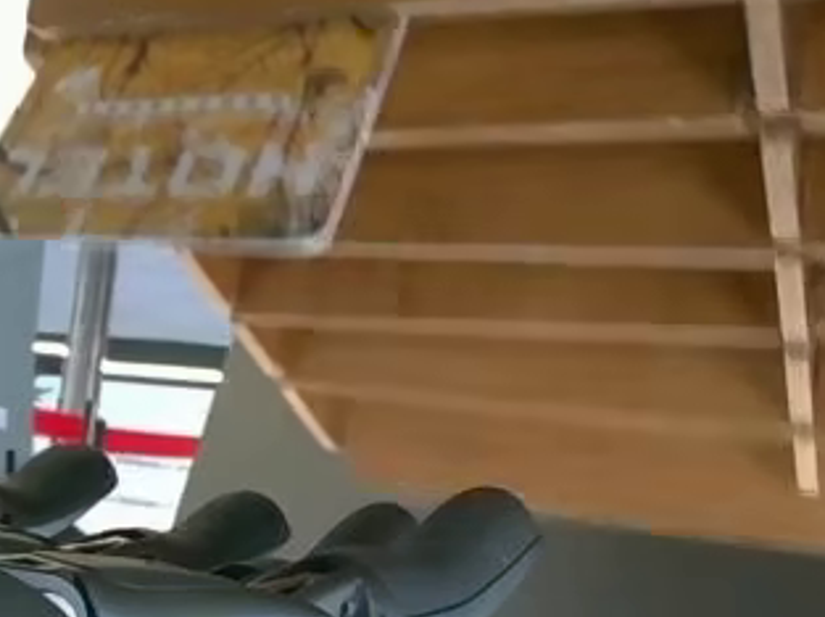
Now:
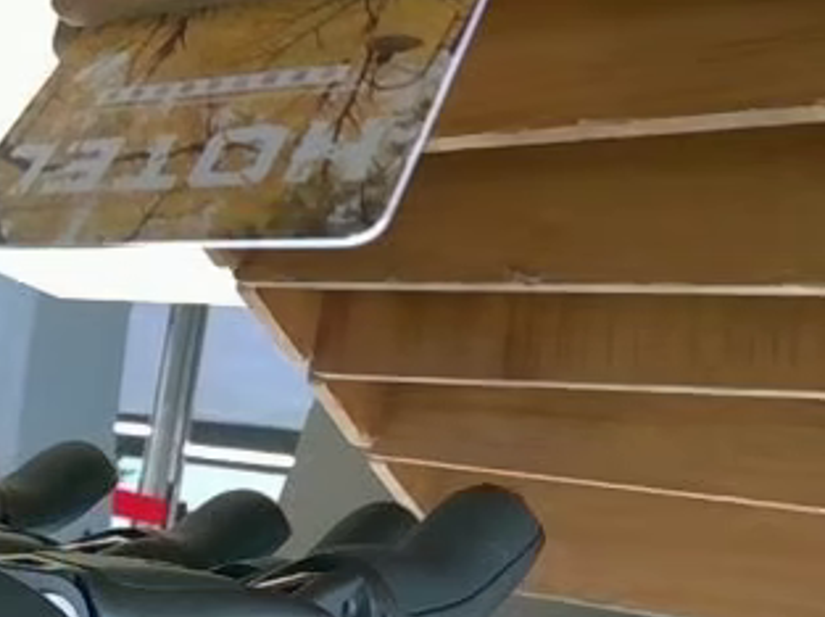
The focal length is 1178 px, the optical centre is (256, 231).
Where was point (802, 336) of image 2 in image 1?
[636, 287]
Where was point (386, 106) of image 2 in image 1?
[324, 133]
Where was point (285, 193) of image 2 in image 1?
[249, 204]
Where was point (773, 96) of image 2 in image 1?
[614, 115]
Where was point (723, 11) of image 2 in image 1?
[578, 44]
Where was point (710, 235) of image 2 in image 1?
[566, 213]
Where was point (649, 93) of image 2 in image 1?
[521, 107]
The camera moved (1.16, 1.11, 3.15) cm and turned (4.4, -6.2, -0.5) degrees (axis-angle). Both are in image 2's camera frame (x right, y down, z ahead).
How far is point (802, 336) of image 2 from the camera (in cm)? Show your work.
In image 1: (636, 287)
Lens distortion: small
Corrected for the turn = (636, 287) rotated by (-4.4, 6.2, 0.5) degrees = (785, 387)
Disparity in y = 387 - 336 = 51 px
Pixels from centre = 387 - 231 = 156 px
Depth = (focal length * move down - pixels from centre * move ahead) / disparity = (1178 * 1.11 - 156 * 3.15) / 51 = (1307.58 - 491.4) / 51 = 816.18 / 51 = 16.0 cm
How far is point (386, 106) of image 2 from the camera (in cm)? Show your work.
In image 1: (324, 133)
Lens distortion: small
Corrected for the turn = (324, 133) rotated by (-4.4, 6.2, 0.5) degrees = (453, 224)
Disparity in y = 224 - 106 = 118 px
Pixels from centre = 224 - 231 = -7 px
Depth = (focal length * move down - pixels from centre * move ahead) / disparity = (1178 * 1.11 - (-7) * 3.15) / 118 = (1307.58 - (-22.05)) / 118 = 1329.63 / 118 = 11.3 cm
